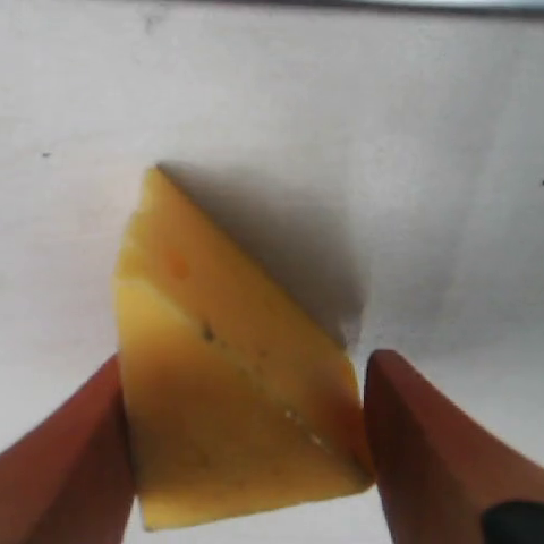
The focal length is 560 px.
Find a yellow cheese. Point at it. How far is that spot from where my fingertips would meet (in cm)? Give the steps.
Where the fingertips would meet: at (256, 395), depth: about 12.0 cm
Yellow cheese: at (244, 410), depth: about 9.5 cm
Ahead = object depth - fingertip depth = 9.5 - 12.0 = -2.5 cm
Right of the fingertips: about -0.2 cm
Down from the fingertips: about -0.4 cm
Straight-line distance = sqrt(ahead^2 + right^2 + down^2) = sqrt((-2.5)^2 + (-0.2)^2 + (-0.4)^2) = 2.5 cm
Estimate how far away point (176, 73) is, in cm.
9.6
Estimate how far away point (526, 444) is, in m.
0.162
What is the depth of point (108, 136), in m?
0.102
